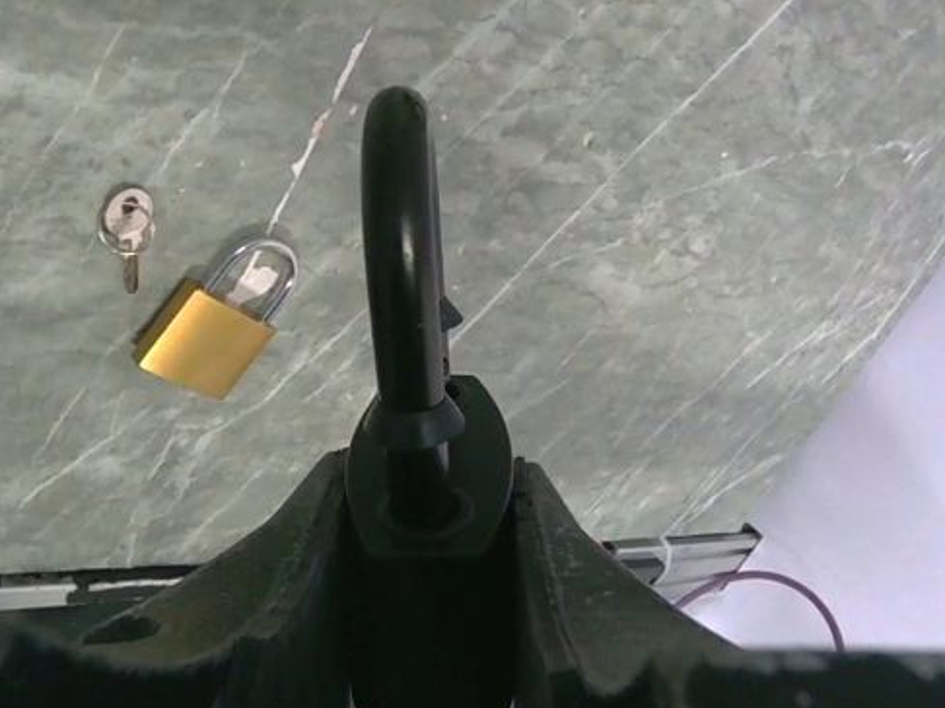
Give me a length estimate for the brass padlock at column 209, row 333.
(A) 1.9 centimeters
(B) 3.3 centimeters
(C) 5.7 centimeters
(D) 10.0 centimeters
(C) 5.7 centimeters

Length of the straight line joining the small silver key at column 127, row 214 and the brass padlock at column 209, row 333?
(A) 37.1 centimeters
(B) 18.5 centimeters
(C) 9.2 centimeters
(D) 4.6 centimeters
(D) 4.6 centimeters

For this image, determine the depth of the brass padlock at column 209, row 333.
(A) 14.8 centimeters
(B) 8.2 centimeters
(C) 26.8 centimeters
(C) 26.8 centimeters

